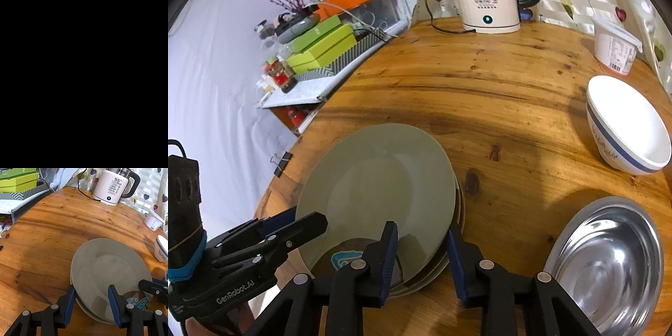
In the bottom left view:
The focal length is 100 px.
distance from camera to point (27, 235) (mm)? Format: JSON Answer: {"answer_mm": 201}
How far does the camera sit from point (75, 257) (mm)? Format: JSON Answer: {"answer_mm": 138}
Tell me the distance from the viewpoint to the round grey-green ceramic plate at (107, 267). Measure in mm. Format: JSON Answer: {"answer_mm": 160}
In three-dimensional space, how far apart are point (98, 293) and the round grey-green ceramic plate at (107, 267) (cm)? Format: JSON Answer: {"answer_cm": 5.3}
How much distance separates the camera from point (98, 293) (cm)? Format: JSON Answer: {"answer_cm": 12.2}
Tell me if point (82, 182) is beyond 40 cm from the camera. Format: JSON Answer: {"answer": true}
